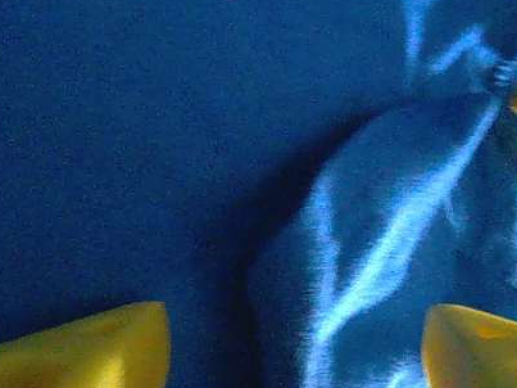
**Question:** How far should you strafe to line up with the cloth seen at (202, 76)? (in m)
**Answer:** left 0.021

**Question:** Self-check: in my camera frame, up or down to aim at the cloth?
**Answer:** up

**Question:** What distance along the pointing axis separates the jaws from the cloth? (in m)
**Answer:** 0.035

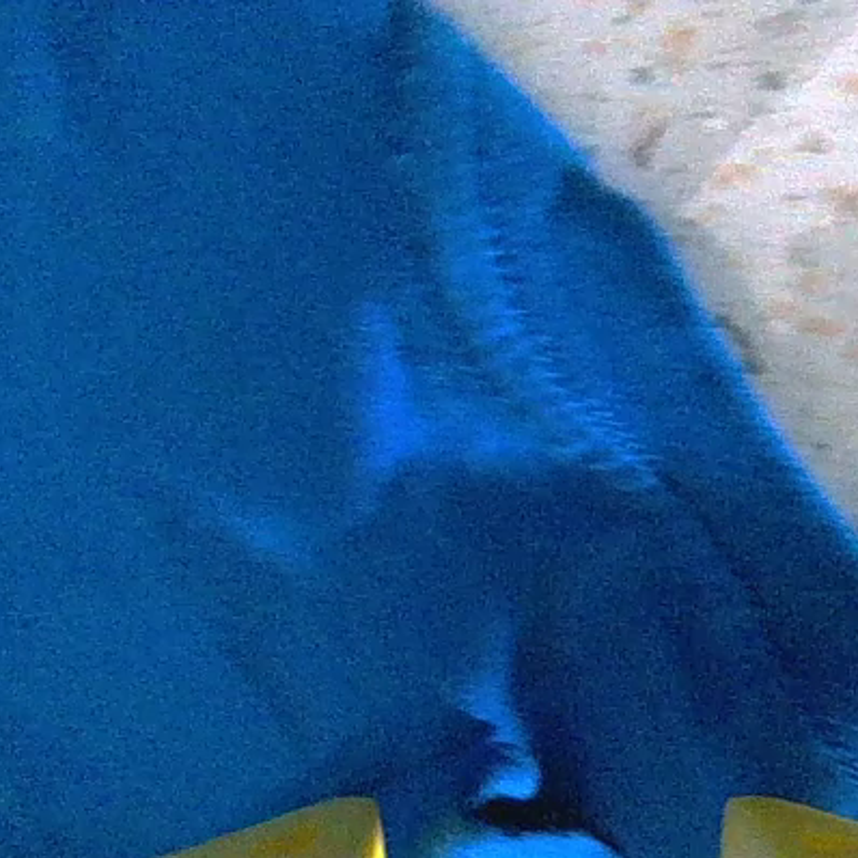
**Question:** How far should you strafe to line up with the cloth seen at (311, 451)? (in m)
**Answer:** left 0.032

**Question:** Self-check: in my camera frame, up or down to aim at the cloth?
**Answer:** up

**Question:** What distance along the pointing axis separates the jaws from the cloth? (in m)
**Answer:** 0.039

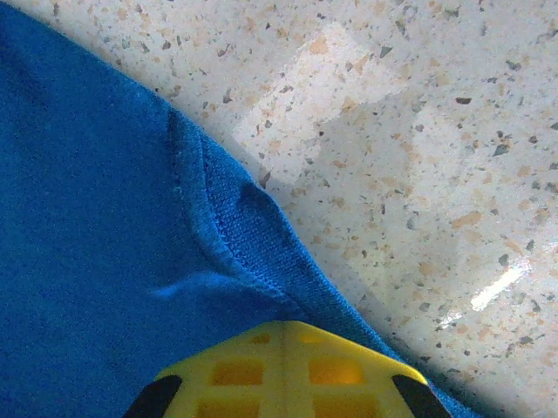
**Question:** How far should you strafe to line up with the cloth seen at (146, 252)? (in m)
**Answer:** left 0.045

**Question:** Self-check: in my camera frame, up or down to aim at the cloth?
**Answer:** up

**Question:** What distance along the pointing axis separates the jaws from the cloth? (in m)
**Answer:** 0.025

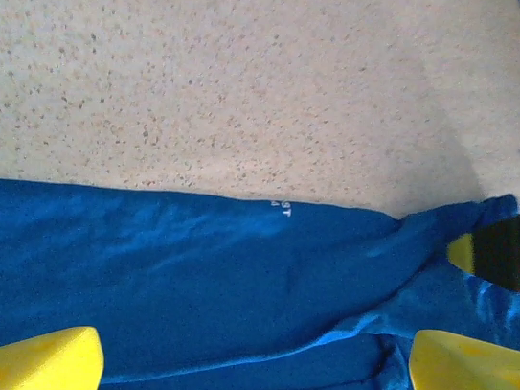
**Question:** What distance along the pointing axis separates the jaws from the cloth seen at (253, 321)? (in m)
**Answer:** 0.150

